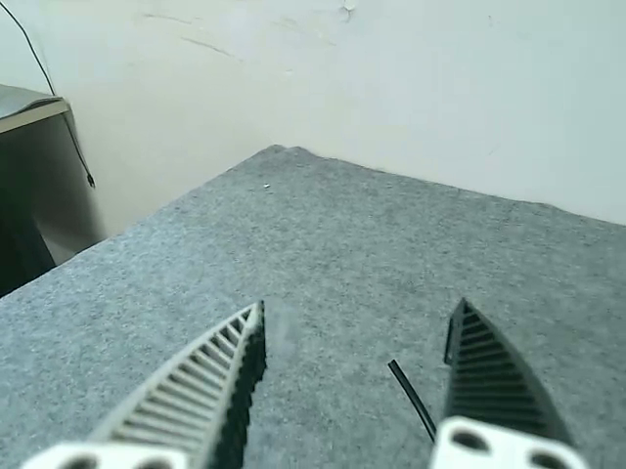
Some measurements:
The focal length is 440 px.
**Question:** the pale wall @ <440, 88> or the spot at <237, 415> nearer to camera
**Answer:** spot at <237, 415>

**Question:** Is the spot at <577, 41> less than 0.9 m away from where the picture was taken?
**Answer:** Yes

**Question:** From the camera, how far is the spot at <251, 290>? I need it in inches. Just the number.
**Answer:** 15.5

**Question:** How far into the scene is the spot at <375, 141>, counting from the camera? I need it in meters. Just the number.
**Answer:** 0.555

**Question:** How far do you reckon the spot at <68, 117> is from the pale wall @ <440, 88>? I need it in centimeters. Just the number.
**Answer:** 87.9

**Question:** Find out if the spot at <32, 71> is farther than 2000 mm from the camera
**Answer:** No

